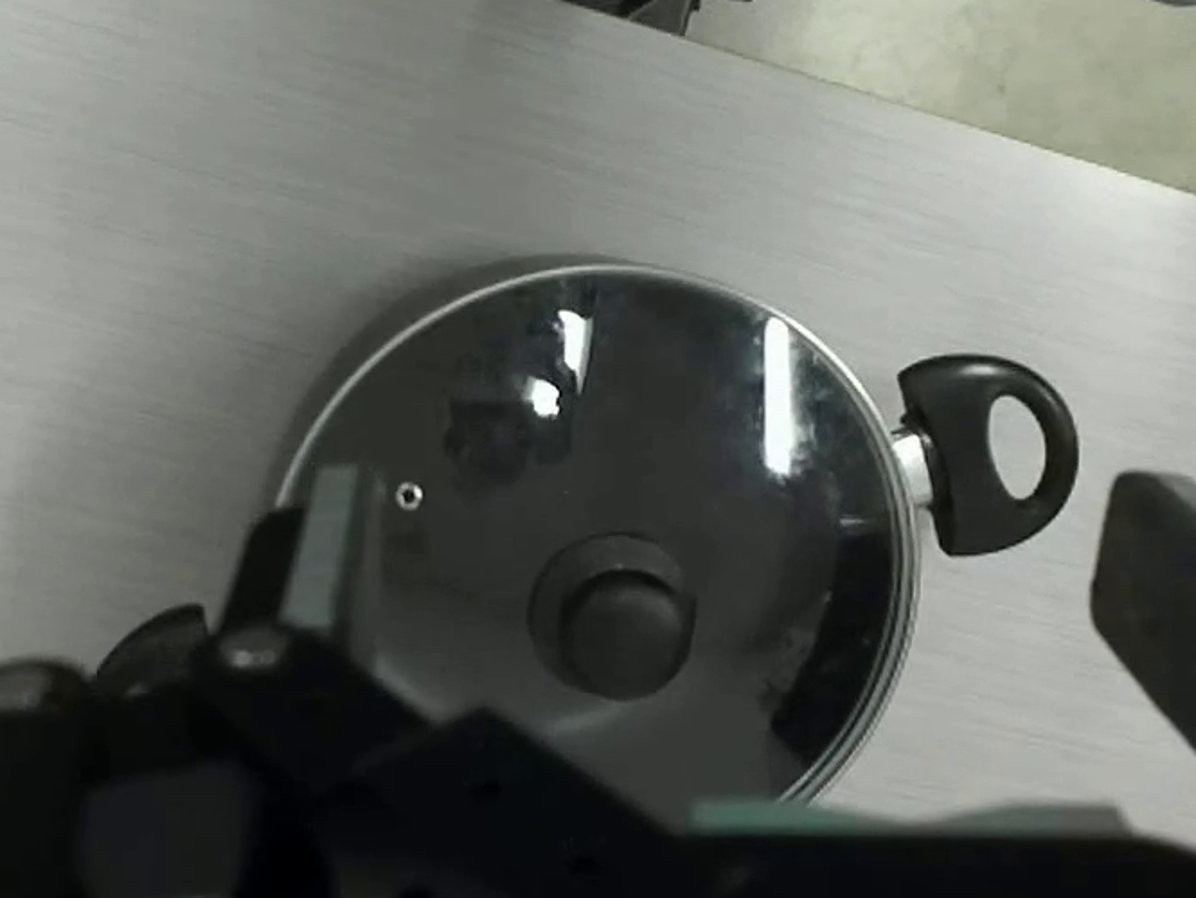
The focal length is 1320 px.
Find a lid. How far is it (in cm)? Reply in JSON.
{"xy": [648, 544], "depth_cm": 48.3}
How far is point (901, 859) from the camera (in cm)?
9.4
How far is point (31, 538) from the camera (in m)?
0.579
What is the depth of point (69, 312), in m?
0.565
